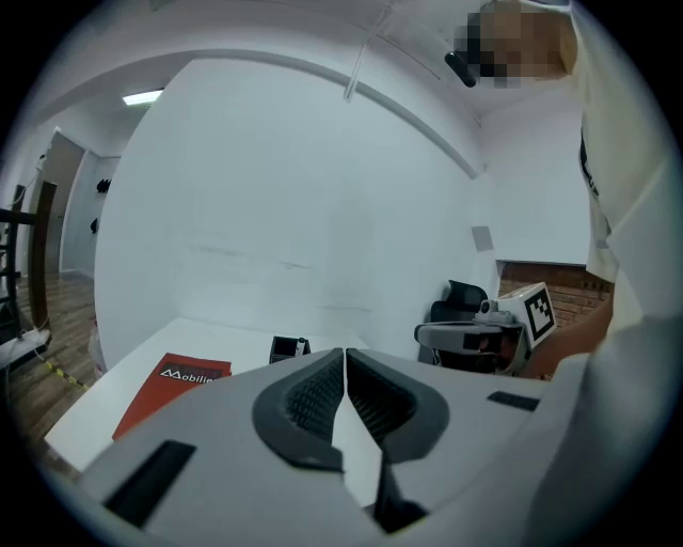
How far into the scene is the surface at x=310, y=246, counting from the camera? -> 25 inches.
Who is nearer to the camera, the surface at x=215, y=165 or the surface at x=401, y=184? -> The surface at x=215, y=165.
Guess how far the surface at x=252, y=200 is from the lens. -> 21 inches.
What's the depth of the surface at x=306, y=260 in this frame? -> 25 inches.
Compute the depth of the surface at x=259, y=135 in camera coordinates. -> 20 inches.
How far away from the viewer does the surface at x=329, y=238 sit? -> 26 inches.
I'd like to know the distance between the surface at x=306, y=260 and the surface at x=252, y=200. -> 12 inches.
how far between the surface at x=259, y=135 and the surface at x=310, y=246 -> 21 inches.
